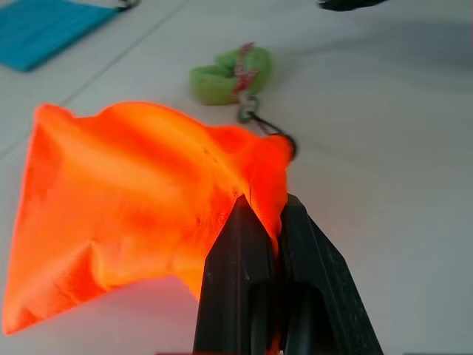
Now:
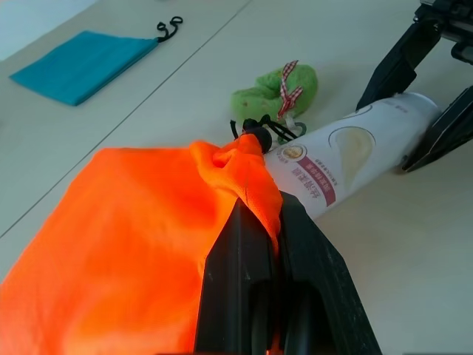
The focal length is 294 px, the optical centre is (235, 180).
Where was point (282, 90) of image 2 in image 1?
[237, 70]
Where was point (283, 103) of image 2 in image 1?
[238, 82]
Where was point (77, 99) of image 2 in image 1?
[28, 65]
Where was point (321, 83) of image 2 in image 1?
[277, 66]
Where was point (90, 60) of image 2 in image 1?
[43, 24]
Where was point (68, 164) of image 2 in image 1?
[18, 132]
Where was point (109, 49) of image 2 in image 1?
[64, 14]
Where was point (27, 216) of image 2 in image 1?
out of view
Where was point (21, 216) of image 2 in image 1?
out of view
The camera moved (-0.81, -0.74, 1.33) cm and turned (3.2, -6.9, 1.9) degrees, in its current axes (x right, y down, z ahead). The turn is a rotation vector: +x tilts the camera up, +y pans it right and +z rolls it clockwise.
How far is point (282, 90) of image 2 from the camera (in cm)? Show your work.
Match in image 1: (237, 70)
Lens distortion: small
Corrected for the turn = (237, 70) rotated by (-3.2, 6.9, -1.9) degrees = (269, 87)
Shift in x = 269 − 282 = -13 px
Pixels from centre = 269 − 235 = 34 px
Depth = (focal length × move right − pixels from centre × move ahead) / shift = (294 × (-0.81) − 34 × 1.33) / (-13) = (-238.14 − 45.22) / (-13) = -283.36 / (-13) = 21.8 cm
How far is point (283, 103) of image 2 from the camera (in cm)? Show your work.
Match in image 1: (238, 82)
Lens distortion: small
Corrected for the turn = (238, 82) rotated by (-3.2, 6.9, -1.9) degrees = (270, 99)
Shift in x = 270 − 283 = -13 px
Pixels from centre = 270 − 235 = 35 px
Depth = (focal length × move right − pixels from centre × move ahead) / shift = (294 × (-0.81) − 35 × 1.33) / (-13) = (-238.14 − 46.55) / (-13) = -284.69 / (-13) = 21.9 cm
